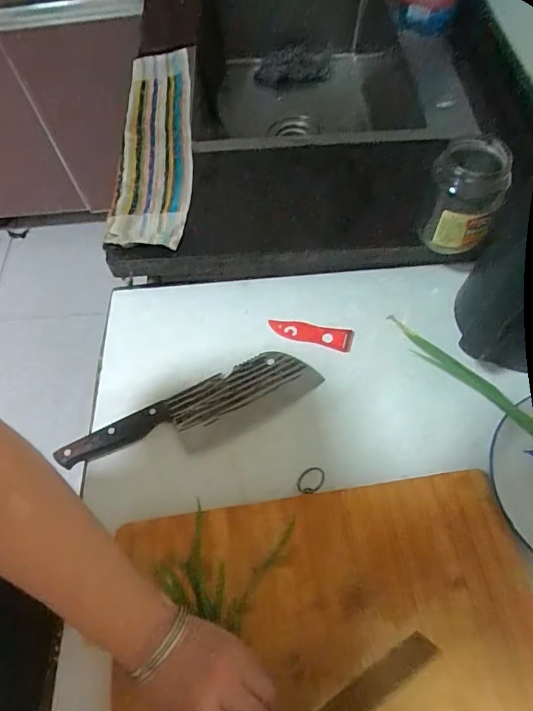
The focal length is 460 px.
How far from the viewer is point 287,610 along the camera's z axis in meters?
0.41

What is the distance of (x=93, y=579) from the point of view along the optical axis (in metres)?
0.32

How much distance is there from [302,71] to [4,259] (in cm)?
119.8

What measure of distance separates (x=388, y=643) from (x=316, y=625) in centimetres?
6.1

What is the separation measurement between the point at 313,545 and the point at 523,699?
19.7cm

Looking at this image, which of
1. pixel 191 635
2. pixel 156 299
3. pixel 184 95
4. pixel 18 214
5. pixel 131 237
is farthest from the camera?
pixel 18 214

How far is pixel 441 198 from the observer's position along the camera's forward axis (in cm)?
50.3

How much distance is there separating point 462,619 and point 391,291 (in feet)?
1.23

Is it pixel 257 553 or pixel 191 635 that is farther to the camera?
pixel 257 553

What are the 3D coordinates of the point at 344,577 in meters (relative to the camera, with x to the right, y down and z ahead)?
(0.070, 0.200, 0.414)

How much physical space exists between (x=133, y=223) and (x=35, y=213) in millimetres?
1182

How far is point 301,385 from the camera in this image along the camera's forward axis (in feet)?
1.77

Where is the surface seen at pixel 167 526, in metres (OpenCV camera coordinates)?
(-0.097, 0.166, 0.447)

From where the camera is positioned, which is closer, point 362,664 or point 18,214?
point 362,664

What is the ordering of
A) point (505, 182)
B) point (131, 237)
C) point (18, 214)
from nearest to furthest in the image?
point (505, 182)
point (131, 237)
point (18, 214)

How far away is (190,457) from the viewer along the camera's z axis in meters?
0.50

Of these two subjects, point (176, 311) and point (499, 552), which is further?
point (176, 311)

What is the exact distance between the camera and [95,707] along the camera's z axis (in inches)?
16.88

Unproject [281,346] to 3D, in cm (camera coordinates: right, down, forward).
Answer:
(1.9, -1.1, 56.5)

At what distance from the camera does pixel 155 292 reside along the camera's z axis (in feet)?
2.09

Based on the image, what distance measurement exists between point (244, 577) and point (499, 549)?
0.23 metres

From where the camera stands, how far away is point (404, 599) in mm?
401

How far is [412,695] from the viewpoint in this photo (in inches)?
14.76
